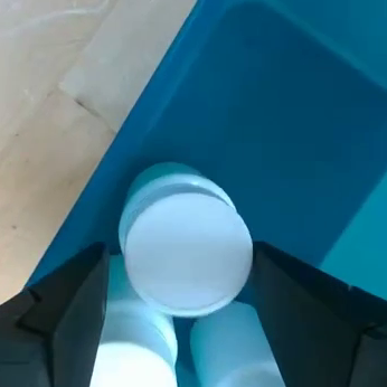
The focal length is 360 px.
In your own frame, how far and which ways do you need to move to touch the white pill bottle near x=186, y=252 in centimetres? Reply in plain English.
Shift 0.1 cm left, 0.7 cm up and 0.8 cm back.
